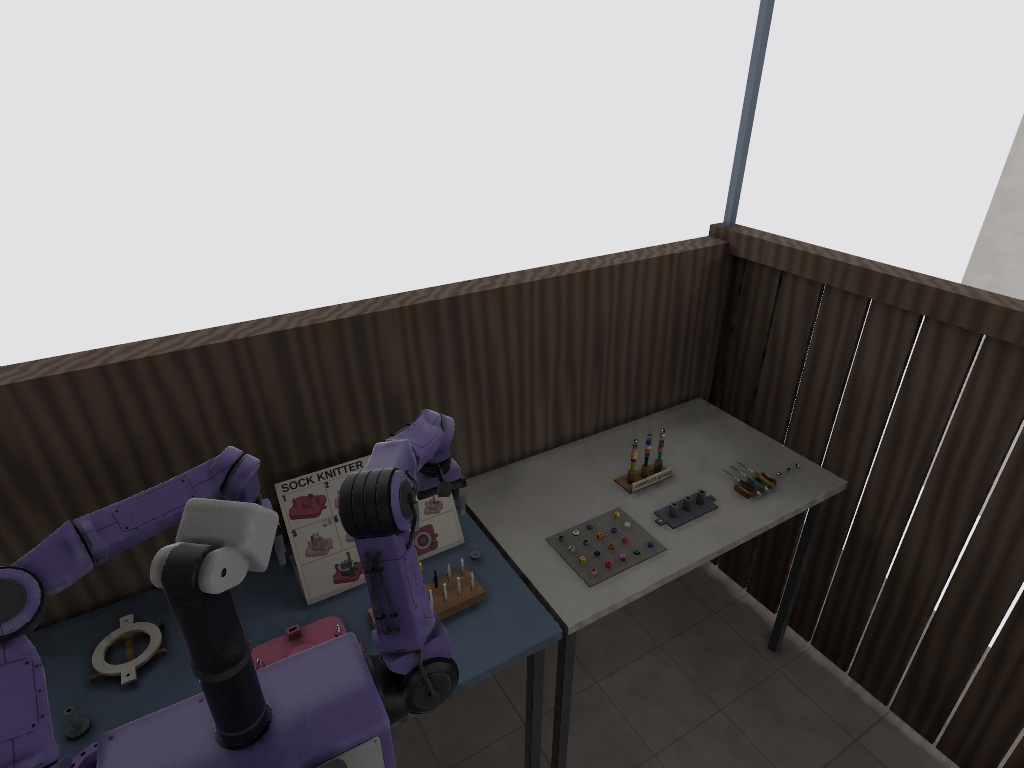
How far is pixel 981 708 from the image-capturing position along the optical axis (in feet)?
5.846

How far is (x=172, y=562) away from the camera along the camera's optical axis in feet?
2.100

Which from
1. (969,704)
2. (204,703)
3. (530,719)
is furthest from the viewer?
(969,704)

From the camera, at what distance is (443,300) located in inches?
63.29

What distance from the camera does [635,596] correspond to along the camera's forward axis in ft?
4.952

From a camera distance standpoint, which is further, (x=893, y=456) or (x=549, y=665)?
(x=549, y=665)

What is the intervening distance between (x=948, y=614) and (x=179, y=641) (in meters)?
2.082

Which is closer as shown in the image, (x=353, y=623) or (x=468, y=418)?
(x=353, y=623)

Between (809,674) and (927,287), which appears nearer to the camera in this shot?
(927,287)

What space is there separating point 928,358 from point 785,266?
1.598ft

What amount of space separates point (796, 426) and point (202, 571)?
1956 millimetres

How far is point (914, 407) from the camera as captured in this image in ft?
5.701

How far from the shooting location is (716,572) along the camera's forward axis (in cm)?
263.3

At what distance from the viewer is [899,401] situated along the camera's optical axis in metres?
1.770

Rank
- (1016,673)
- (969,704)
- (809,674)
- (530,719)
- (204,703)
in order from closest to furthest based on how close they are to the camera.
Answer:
(204,703)
(530,719)
(1016,673)
(969,704)
(809,674)

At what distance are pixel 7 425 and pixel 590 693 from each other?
73.37 inches

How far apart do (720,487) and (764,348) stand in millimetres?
572

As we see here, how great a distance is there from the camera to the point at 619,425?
2198 millimetres

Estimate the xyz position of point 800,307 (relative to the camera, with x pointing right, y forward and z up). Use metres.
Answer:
(0.933, 1.973, 0.247)

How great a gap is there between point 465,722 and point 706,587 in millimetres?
1137

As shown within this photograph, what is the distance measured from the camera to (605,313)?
76.08 inches

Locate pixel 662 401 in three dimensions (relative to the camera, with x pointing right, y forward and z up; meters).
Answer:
(0.560, 2.270, -0.065)

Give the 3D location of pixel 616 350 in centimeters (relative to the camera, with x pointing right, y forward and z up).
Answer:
(34.8, 202.9, 11.1)
